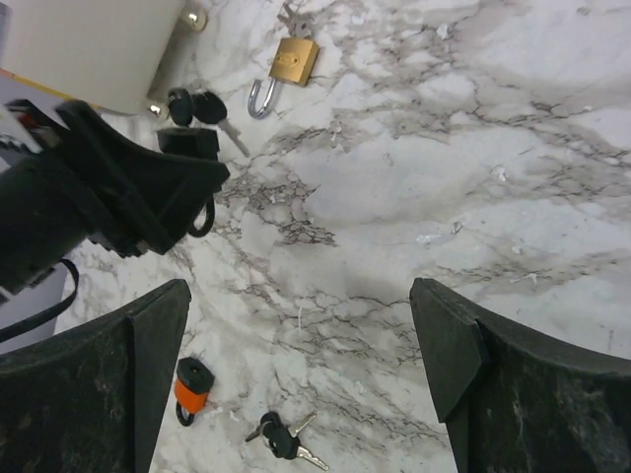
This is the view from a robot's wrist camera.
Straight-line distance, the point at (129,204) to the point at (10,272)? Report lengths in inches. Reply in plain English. The point at (129,204) and the point at (10,272) are 2.7 in apart.
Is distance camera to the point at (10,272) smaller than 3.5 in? No.
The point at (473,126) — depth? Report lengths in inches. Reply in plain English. The point at (473,126) has a depth from the camera of 10.7 in.
